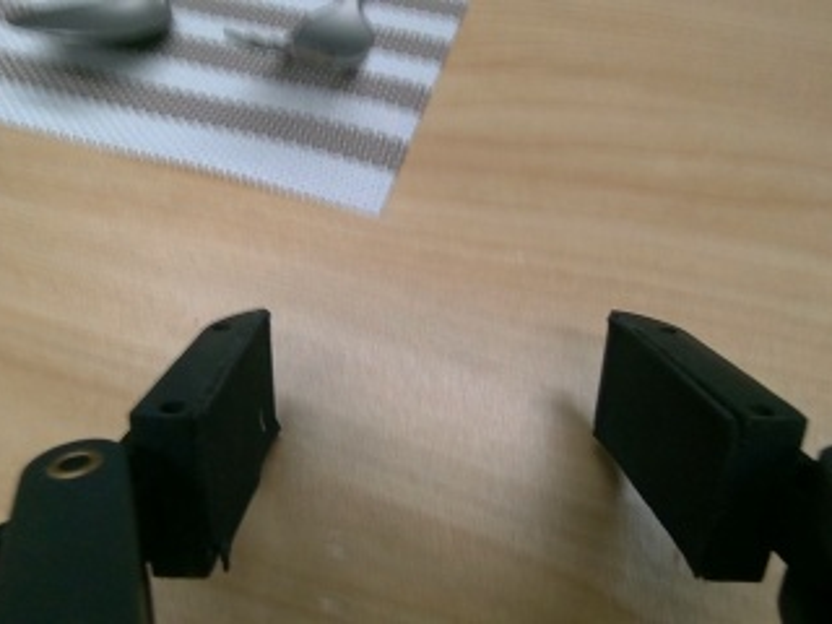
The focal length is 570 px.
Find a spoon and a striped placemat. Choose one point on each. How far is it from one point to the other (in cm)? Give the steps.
Spoon: pixel (331, 40), depth ≈ 16.1 cm
Striped placemat: pixel (196, 102), depth ≈ 15.3 cm
Difference in the image plane ≈ 4.2 cm
Depth difference = 16.1 − 15.3 = 0.8 cm
Straight-line distance = √(difference in the image plane² + depth difference²) = √(4.2² + 0.8²) = 4.3 cm
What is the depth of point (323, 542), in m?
0.097
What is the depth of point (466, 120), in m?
0.153
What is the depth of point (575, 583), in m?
0.095
